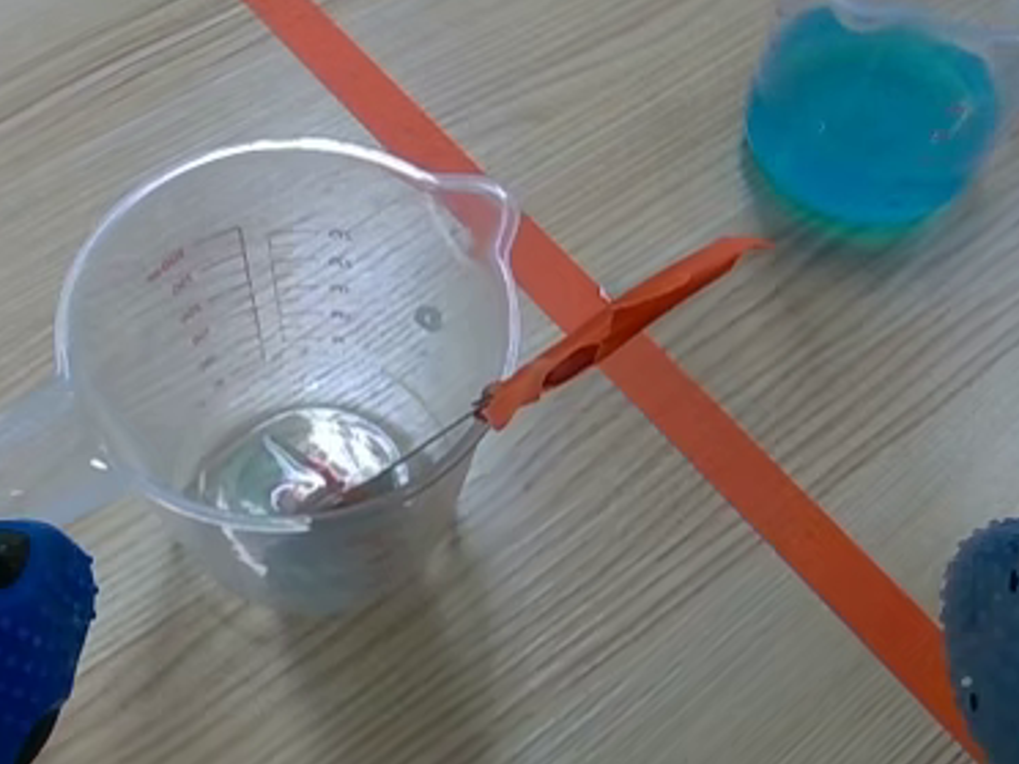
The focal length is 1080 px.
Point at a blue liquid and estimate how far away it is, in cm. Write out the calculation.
Position in the image: (872, 124)
Endpoints: (758, 80), (977, 167)
Size in pixels = √((977 − 758)² + (167 − 80)²) = 236 px
Real size ≈ 7.1 cm
Distance = focal length × real size ÷ size in pixels = 1080 × 7.1 ÷ 236 = 32.5 cm
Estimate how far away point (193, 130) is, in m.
0.360
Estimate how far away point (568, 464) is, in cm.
31.1
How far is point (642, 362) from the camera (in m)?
0.325
